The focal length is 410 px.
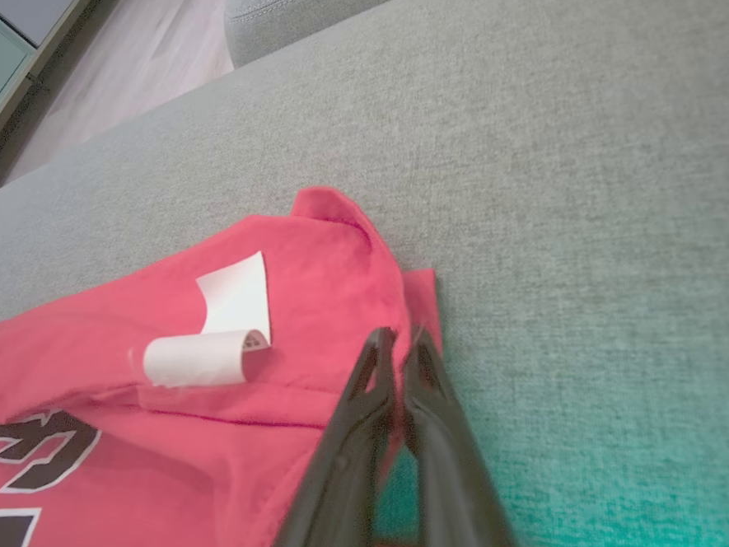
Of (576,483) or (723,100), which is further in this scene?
(723,100)

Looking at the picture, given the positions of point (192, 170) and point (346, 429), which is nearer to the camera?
point (346, 429)

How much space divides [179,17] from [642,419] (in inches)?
82.86

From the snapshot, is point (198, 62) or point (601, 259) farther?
point (198, 62)

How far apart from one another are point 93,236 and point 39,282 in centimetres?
4.7

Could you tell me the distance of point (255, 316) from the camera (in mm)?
125

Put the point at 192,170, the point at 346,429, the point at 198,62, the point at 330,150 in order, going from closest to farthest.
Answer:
the point at 346,429 → the point at 330,150 → the point at 192,170 → the point at 198,62

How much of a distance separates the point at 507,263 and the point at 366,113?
10.0cm

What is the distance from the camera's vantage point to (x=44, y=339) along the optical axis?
154 millimetres

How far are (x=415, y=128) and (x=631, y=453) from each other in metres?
0.128

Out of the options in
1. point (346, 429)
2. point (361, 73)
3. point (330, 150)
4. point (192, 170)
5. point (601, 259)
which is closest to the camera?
point (346, 429)

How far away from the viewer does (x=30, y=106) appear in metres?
2.176

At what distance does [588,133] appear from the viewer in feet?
0.396

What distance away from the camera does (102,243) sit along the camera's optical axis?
0.758 feet

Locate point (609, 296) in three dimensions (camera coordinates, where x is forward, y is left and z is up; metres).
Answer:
(0.095, -0.060, -0.006)

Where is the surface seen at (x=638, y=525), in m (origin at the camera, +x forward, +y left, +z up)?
(0.072, -0.055, -0.051)

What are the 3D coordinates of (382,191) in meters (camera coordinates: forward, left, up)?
(0.147, -0.007, 0.029)

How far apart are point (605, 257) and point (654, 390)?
1.37 inches

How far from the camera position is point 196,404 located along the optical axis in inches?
4.37

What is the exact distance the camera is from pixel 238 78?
0.281m

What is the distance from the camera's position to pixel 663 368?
0.272 ft

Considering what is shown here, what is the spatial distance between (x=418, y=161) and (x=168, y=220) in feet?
0.431

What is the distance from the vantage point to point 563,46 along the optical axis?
0.476 ft
